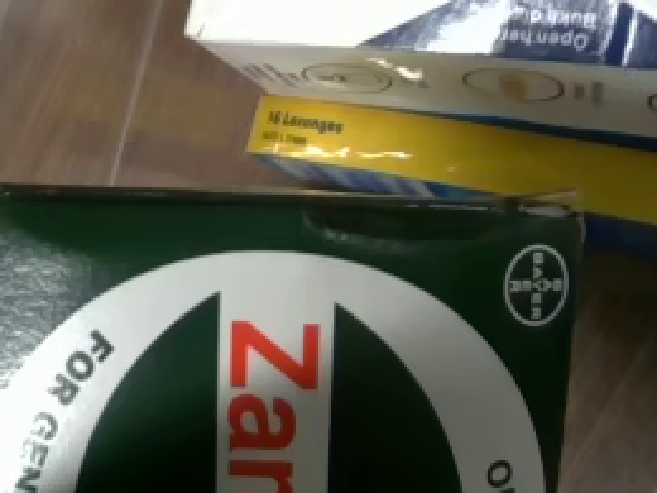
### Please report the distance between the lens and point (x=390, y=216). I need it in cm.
It's roughly 7.1 centimeters from the lens.

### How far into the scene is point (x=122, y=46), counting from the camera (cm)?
It's 22.3 centimeters away.

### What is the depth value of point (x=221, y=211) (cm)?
7.0 centimeters from the camera.

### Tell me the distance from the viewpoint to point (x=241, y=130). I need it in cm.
20.6 centimeters.

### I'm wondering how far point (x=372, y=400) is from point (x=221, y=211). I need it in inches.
Estimated: 0.8 inches.

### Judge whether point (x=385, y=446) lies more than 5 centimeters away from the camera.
yes

